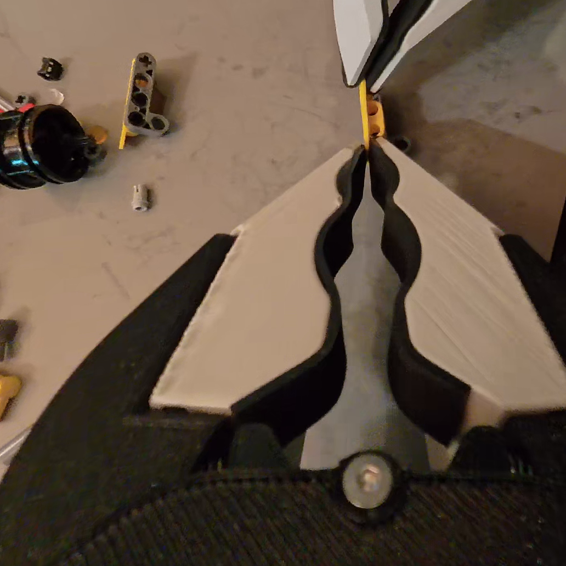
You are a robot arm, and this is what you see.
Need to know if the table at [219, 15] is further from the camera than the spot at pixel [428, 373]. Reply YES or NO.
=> YES.
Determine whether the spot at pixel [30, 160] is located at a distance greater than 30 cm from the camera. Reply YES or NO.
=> NO.
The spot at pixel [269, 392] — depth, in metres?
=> Roughly 0.07 m.
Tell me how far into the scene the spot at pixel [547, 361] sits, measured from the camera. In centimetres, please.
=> Looks like 7 cm.
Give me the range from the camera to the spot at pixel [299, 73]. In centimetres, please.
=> 18 cm from the camera.
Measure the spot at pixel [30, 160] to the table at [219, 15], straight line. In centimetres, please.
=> Somewhere around 10 cm.
